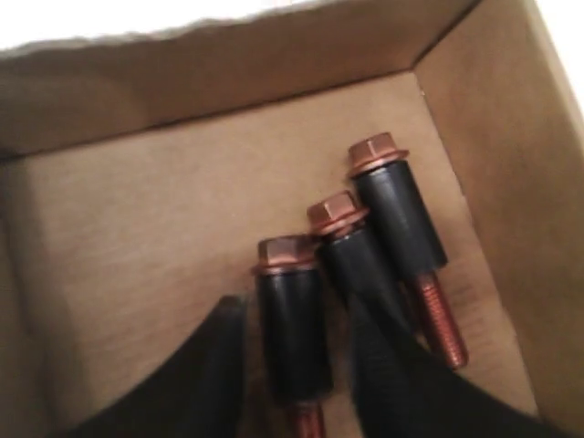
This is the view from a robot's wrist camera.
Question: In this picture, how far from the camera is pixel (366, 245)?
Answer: Approximately 134 mm.

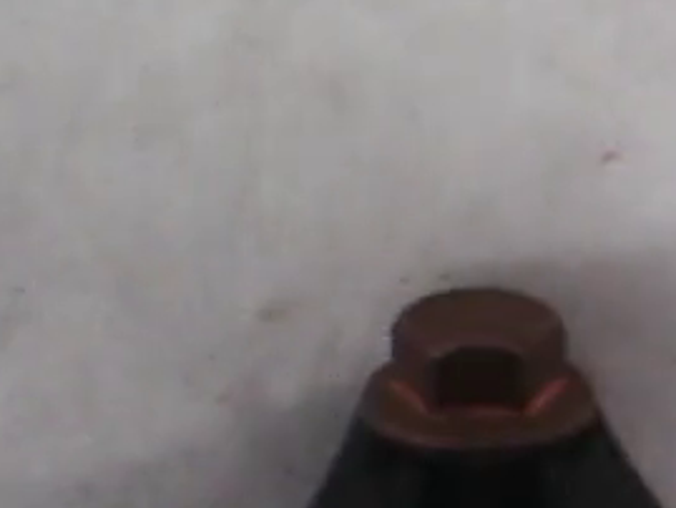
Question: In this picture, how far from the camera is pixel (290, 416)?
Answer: Approximately 112 mm.

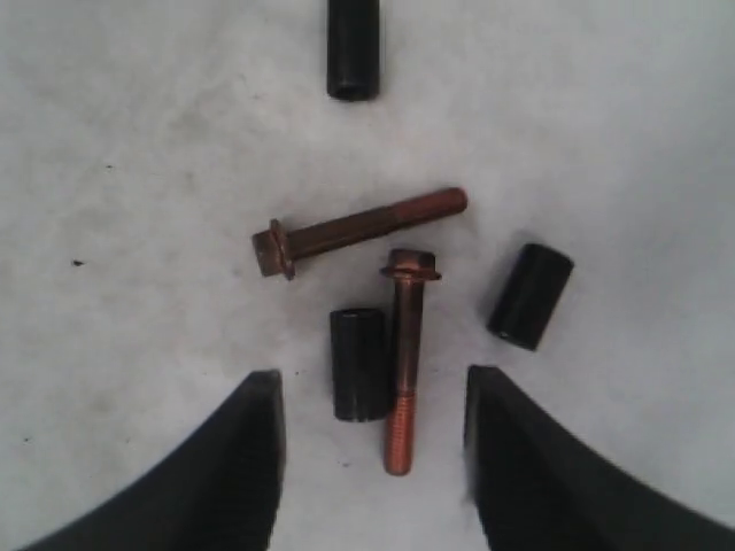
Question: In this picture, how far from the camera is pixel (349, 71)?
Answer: Approximately 198 mm.

